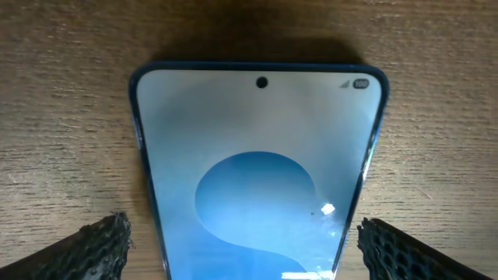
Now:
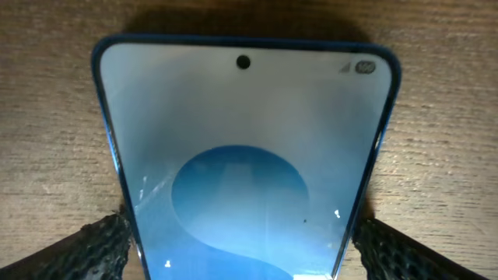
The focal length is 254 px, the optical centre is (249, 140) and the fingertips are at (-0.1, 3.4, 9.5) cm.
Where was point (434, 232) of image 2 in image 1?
[387, 200]
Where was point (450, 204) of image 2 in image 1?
[397, 171]
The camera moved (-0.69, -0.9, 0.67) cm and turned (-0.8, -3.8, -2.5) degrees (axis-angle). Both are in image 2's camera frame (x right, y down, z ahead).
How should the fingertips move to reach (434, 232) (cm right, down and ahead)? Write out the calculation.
Match in image 1: (387, 200)
Lens distortion: small
Corrected for the turn = (387, 200) rotated by (0.8, 3.8, 2.5) degrees = (406, 205)
Parallax in x = 406 - 434 = -28 px
Pixels from centre = 406 - 249 = 157 px
Depth = (focal length * move right - pixels from centre * move ahead) / parallax = (254 * (-0.69) - 157 * 0.67) / (-28) = (-175.26 - 105.19) / (-28) = -280.45 / (-28) = 10.0 cm
Right of the camera = (x - centre x) * depth / focal length = (434 - 249) * 10.0 / 254 = 7.3 cm
Down from the camera = (y - centre y) * depth / focal length = (232 - 140) * 10.0 / 254 = 3.6 cm
Offset = (right, down, depth) - fingertips = (7.3, 3.6, 10.0) - (-0.1, 3.4, 9.5) = (7.4, 0.2, 0.5) cm
Would the fingertips close on that exact spot? no
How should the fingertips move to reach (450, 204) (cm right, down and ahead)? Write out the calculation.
Match in image 1: (397, 171)
Lens distortion: small
Corrected for the turn = (397, 171) rotated by (0.8, 3.8, 2.5) degrees = (419, 176)
Parallax in x = 419 - 450 = -31 px
Pixels from centre = 419 - 249 = 170 px
Depth = (focal length * move right - pixels from centre * move ahead) / parallax = (254 * (-0.69) - 170 * 0.67) / (-31) = (-175.26 - 113.9) / (-31) = -289.16 / (-31) = 9.3 cm
Right of the camera = (x - centre x) * depth / focal length = (450 - 249) * 9.3 / 254 = 7.4 cm
Down from the camera = (y - centre y) * depth / focal length = (204 - 140) * 9.3 / 254 = 2.3 cm
Offset = (right, down, depth) - fingertips = (7.4, 2.3, 9.3) - (-0.1, 3.4, 9.5) = (7.5, -1.1, -0.2) cm
Would the fingertips close on that exact spot? no
